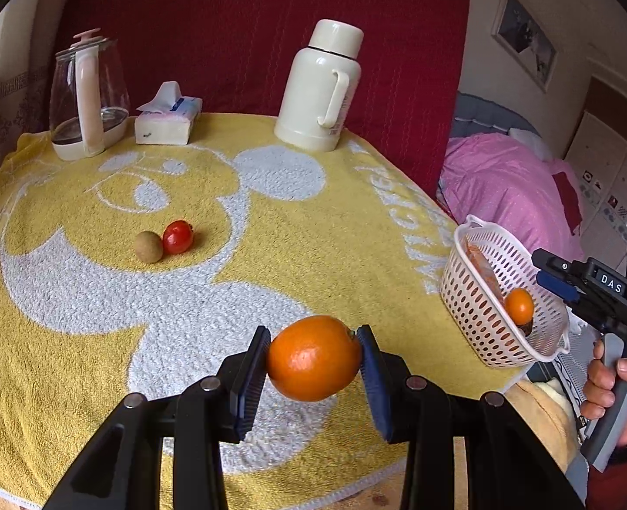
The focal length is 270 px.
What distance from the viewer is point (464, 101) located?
1.246 meters

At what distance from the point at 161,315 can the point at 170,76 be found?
89.3cm

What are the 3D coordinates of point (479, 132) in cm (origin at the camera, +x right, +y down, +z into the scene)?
(109.9, -82.3, 139.7)

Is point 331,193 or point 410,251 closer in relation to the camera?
point 410,251

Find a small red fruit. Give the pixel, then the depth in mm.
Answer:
(177, 236), 206 mm

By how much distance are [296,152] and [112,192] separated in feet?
0.963

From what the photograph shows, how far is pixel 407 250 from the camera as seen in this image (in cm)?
31.6

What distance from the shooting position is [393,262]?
11.43 inches

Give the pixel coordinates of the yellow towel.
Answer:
[76, 316]

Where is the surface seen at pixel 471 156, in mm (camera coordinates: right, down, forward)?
(890, -564, 1255)

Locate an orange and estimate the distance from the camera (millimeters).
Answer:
(314, 358), 92 millimeters

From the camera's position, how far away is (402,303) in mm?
248

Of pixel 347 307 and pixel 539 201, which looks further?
pixel 539 201

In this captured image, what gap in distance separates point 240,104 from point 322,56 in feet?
1.854

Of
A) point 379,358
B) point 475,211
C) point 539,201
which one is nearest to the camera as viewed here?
point 379,358

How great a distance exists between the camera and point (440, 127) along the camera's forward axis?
1090 mm

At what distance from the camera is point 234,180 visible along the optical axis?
317 mm

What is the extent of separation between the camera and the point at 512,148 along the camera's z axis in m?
1.172

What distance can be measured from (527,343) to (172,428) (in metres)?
0.233

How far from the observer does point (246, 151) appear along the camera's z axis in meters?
0.387
